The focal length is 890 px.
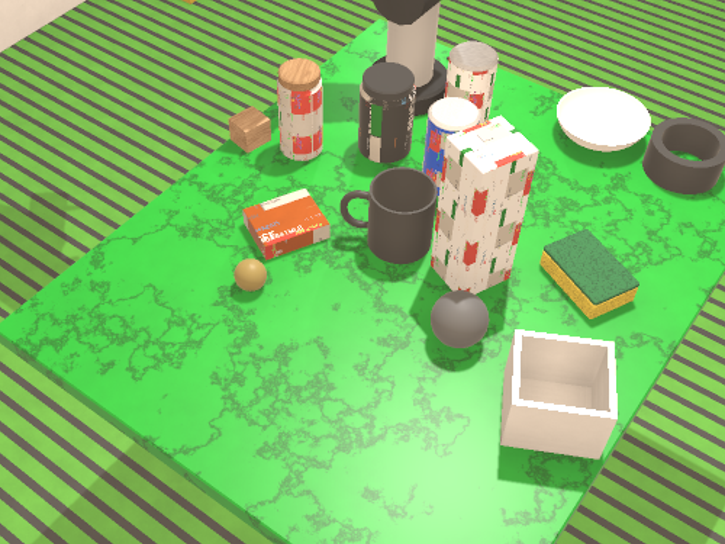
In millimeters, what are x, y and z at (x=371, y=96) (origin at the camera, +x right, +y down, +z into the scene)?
(12, -229, 1174)

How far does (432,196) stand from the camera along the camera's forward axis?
1109 millimetres

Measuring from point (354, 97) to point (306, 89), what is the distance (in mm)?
200

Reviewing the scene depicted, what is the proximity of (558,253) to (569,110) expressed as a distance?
11.86 inches

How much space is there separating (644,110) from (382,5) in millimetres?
401

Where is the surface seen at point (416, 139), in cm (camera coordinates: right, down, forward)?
(7.7, -18.9, 128.9)

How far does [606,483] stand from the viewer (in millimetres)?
1615

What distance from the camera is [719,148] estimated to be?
48.01 inches

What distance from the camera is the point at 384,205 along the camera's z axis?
1156 mm

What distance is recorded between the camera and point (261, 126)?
125.1 centimetres

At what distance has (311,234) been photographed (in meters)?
1.13

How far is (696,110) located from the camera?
7.624 feet

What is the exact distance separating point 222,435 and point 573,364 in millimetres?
390

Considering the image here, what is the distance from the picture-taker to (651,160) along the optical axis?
123.0 cm

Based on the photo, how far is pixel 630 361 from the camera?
3.411 feet

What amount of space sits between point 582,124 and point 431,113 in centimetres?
29.1

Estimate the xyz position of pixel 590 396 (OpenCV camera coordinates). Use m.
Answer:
(0.254, 0.139, 1.003)
